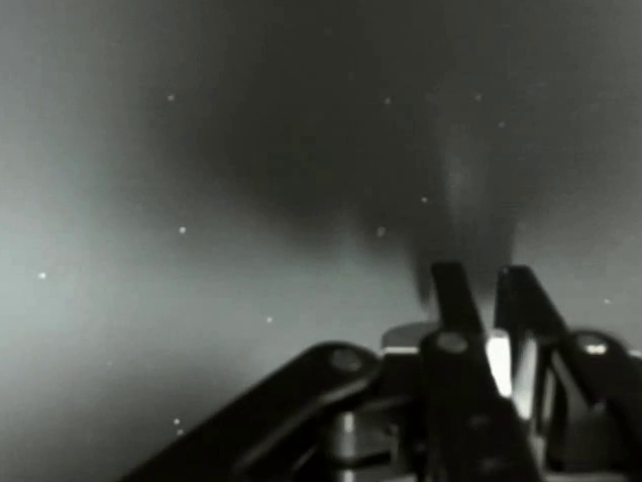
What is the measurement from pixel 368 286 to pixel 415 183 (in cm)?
2.7

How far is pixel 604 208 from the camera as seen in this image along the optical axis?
0.594 ft

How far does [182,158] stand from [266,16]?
0.115 ft

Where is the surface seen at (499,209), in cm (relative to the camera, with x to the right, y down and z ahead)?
(4.3, -0.8, 17.7)

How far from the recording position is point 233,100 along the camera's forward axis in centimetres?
15.8

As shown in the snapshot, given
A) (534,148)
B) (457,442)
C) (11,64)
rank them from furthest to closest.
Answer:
(534,148), (11,64), (457,442)

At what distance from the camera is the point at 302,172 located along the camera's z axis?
6.53 inches

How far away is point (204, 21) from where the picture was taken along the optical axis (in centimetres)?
15.2

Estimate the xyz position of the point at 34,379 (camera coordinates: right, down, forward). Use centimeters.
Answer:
(-6.5, 3.2, 17.3)

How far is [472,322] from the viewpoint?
137 millimetres

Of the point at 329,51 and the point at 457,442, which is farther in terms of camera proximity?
the point at 329,51

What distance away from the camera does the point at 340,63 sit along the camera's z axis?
0.520 ft

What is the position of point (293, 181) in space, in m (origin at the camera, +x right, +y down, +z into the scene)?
(-0.006, -0.013, 0.166)

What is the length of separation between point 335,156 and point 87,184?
0.176 feet

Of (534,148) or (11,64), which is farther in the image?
(534,148)

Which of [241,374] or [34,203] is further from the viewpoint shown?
[241,374]

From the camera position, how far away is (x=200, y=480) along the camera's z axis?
0.310ft

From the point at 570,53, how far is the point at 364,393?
0.319 ft

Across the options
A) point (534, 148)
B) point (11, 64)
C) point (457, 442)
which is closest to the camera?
point (457, 442)

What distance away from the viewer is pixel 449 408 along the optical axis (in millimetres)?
101

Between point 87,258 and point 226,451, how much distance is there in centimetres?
8.0

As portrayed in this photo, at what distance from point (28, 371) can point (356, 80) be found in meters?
0.099

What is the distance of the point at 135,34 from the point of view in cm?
15.1
